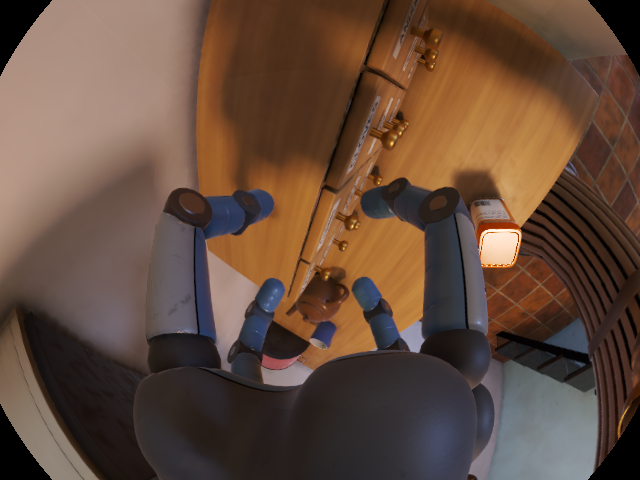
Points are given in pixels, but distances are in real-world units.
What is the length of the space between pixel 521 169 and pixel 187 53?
0.535 m

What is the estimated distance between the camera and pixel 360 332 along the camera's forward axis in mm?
765

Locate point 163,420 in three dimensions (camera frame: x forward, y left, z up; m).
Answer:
(0.024, 0.031, -0.036)

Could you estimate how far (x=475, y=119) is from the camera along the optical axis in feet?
0.843

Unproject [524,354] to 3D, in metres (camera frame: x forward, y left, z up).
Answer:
(1.014, -1.662, -0.931)

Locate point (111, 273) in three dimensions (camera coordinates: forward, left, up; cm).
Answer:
(20.4, 29.7, -4.8)

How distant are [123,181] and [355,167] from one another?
277 mm

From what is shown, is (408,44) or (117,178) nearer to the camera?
(408,44)

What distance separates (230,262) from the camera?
37.1 centimetres

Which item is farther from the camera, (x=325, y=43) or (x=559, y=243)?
(x=559, y=243)

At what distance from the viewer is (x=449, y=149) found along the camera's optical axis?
0.311 m

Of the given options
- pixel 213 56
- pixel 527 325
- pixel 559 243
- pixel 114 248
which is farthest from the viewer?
pixel 527 325

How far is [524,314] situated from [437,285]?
7.333 feet

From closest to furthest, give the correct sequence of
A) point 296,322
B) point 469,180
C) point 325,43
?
1. point 325,43
2. point 469,180
3. point 296,322

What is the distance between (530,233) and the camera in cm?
64.3

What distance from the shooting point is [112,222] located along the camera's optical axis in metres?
0.183

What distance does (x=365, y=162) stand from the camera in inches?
11.15

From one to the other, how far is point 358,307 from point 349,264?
186mm

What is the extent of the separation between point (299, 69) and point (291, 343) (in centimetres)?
109.8

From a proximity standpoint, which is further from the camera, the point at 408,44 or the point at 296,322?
the point at 296,322

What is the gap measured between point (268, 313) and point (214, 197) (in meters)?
0.115

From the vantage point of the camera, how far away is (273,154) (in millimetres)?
198

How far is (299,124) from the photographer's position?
0.553ft
